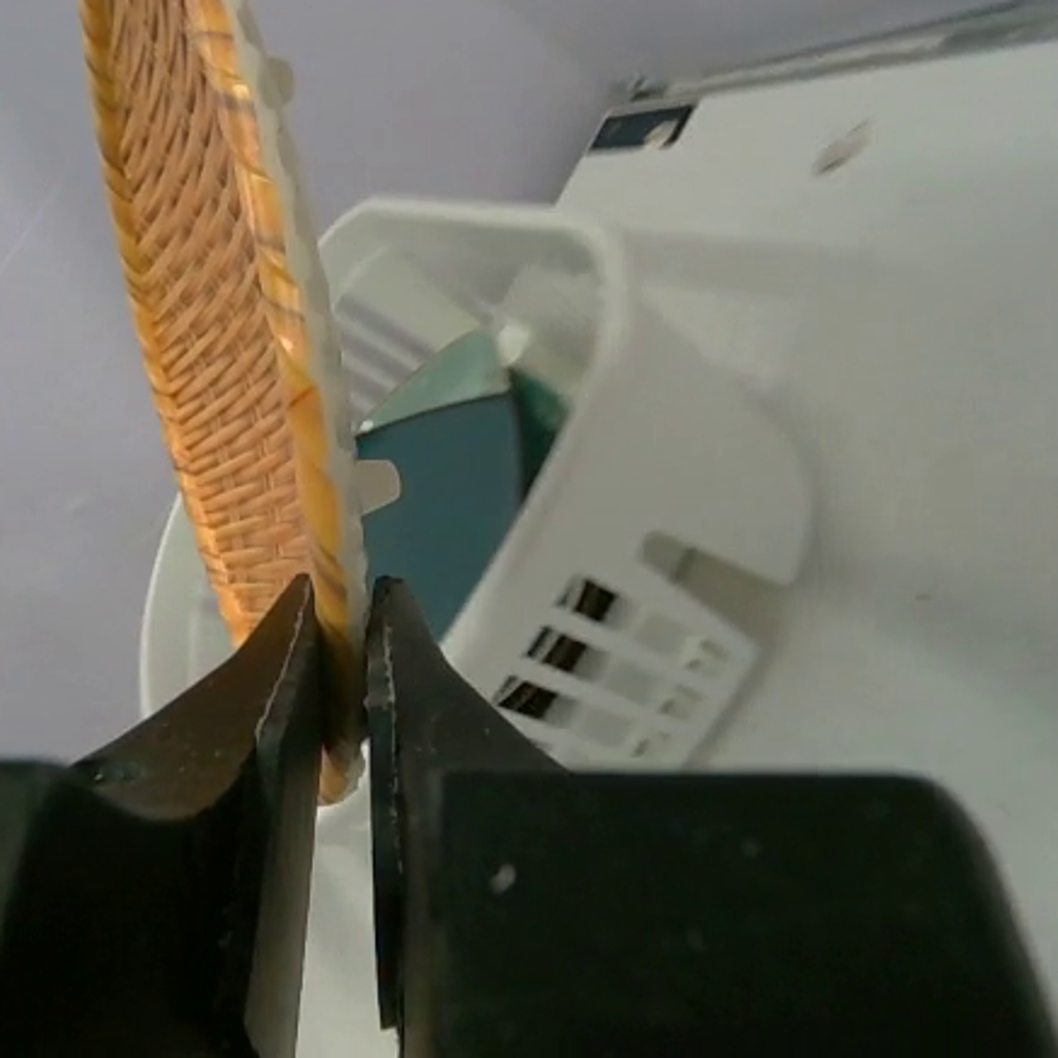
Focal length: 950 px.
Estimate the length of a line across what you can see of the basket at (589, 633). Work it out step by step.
True size ≈ 25.1 cm
Edge pixels: (488, 207), (696, 750)
Size in the image = √((696 − 488)² + (750 − 207)²) = 581 px
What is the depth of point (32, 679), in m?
0.734
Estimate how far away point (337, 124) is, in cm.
69.5
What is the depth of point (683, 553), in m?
0.370
